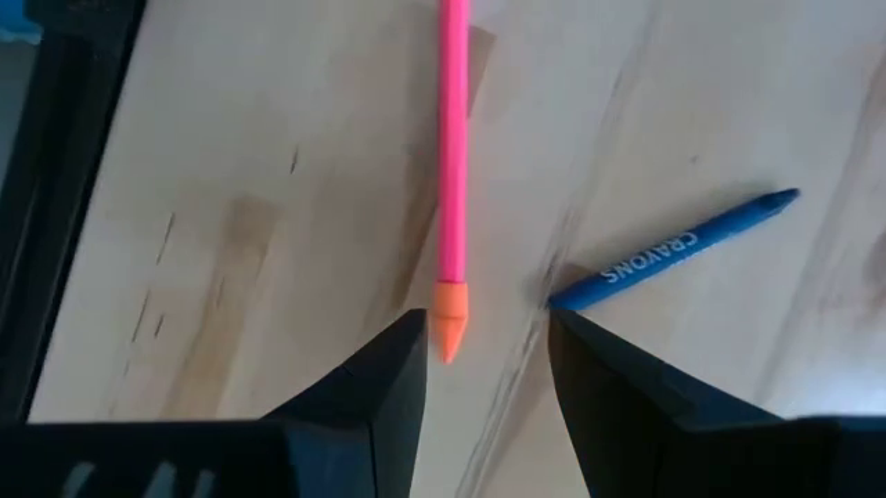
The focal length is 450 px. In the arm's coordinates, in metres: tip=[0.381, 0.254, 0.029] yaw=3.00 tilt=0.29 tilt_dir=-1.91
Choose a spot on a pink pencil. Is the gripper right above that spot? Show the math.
Pink pencil: at (450, 292)
Spot straight below the gripper: (478, 301)
Gap right in the picture ≈ -0.009 m
Gap up in the picture ≈ 0.004 m
Picture right, in the arm's axes = (cos(yaw), sin(yaw)) = (cos(3.00), sin(3.00)) = (-0.990, 0.141)
Picture up, in the arm's axes = (-sin(yaw), cos(yaw)) = (-0.141, -0.990)
Move = gap right × picture right + gap up × picture up = -0.009 × (-0.990, 0.141) + 0.004 × (-0.141, -0.990) = (0.008, -0.005) m
New position = tip + move = (0.381, 0.254) + (0.008, -0.005) = (0.389, 0.249) m
Distance to move = √(0.008² + (-0.005)²) = 0.009 m
Lined up (within 0.02 m)? 0.009 < 0.02, so yes
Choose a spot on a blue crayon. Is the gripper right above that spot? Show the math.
Blue crayon: at (654, 260)
Spot straight below the gripper: (478, 301)
Gap right in the picture ≈ 0.057 m
Gap up in the picture ≈ 0.013 m
Picture right, in the arm's axes = (cos(yaw), sin(yaw)) = (cos(3.00), sin(3.00)) = (-0.990, 0.141)
Picture up, in the arm's axes = (-sin(yaw), cos(yaw)) = (-0.141, -0.990)
Move = gap right × picture right + gap up × picture up = 0.057 × (-0.990, 0.141) + 0.013 × (-0.141, -0.990) = (-0.058, -0.005) m
New position = tip + move = (0.381, 0.254) + (-0.058, -0.005) = (0.323, 0.249) m
Distance to move = √((-0.058)² + (-0.005)²) = 0.058 m
Lined up (within 0.02 m)? 0.058 ≥ 0.02, so no
